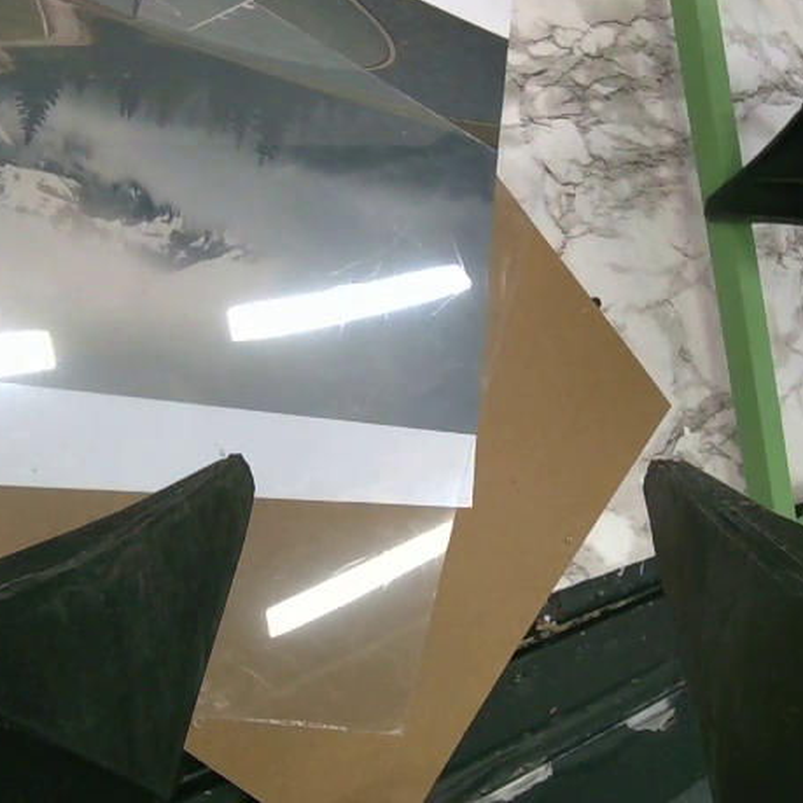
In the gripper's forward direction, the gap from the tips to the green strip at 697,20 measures 38.6 centimetres.
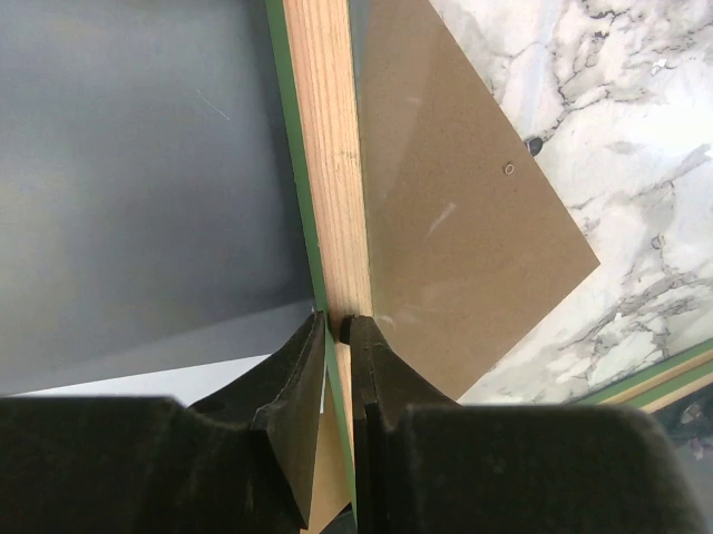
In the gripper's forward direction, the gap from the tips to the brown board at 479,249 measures 4.4 centimetres.
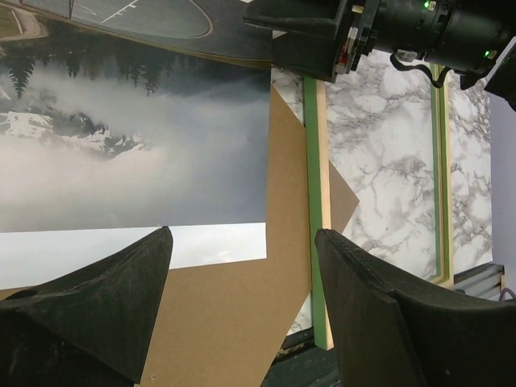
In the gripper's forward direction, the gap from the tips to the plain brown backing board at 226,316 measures 2.7 centimetres.
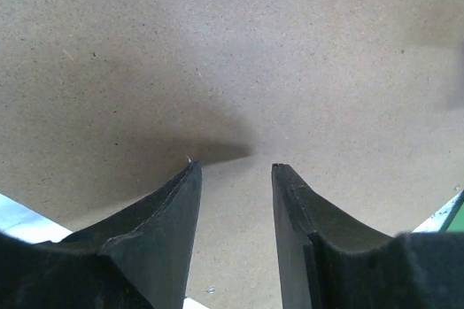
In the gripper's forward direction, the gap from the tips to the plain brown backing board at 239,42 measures 2.9 centimetres.
